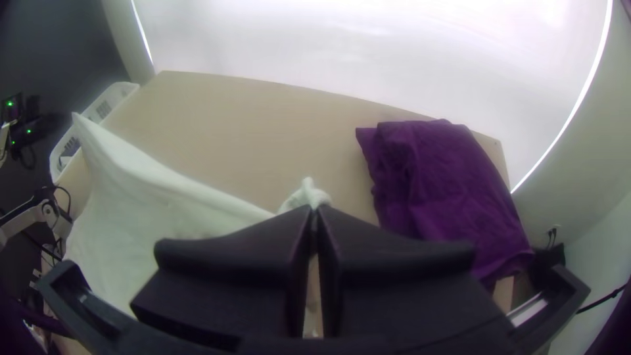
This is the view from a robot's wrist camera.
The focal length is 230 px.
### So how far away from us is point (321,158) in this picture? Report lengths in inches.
16.6 inches, roughly.

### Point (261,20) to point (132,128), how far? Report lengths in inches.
Straight line: 20.3 inches.

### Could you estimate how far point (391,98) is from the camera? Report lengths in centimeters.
62.3 centimeters, roughly.

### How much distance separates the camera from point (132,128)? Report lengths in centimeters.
51.4 centimeters, roughly.

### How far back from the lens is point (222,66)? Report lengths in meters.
0.788 meters.

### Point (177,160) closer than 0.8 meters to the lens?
yep

